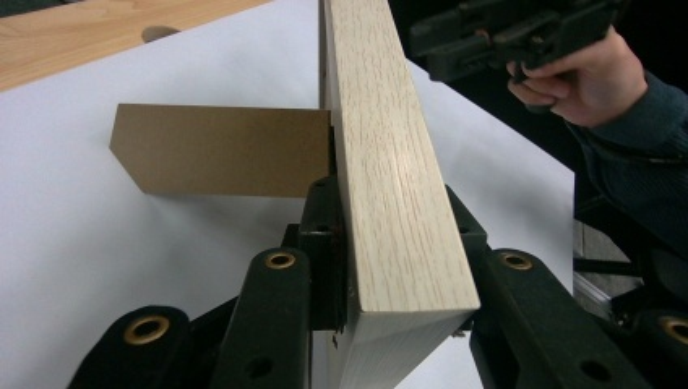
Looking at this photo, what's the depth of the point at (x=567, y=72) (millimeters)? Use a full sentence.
The estimated depth of the point at (x=567, y=72) from the camera is 273 millimeters.
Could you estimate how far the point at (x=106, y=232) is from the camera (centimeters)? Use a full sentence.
The z-distance from the camera to the point at (x=106, y=232) is 22.5 centimeters.
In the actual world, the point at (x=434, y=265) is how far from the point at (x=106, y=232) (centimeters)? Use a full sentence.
The distance of the point at (x=434, y=265) from the point at (x=106, y=232) is about 23.2 centimeters.
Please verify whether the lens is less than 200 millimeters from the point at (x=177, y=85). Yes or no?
No.
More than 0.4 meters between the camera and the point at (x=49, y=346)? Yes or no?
No.
